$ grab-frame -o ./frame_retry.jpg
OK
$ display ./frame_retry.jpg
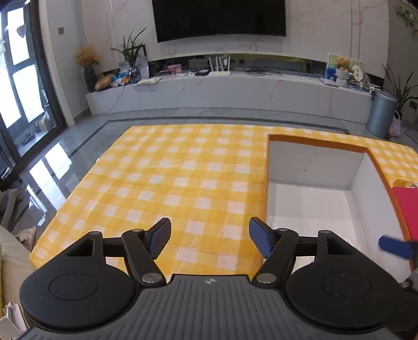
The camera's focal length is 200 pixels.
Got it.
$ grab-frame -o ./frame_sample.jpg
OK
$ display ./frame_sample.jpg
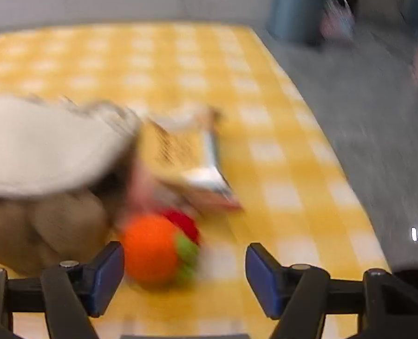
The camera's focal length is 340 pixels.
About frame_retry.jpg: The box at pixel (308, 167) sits 0.36 metres from the camera.
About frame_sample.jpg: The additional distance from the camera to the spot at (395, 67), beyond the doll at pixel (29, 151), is 1.37 metres.
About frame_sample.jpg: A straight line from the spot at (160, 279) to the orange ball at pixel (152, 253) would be 0.02 metres long.
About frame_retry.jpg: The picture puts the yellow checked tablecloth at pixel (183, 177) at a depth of 0.45 metres.
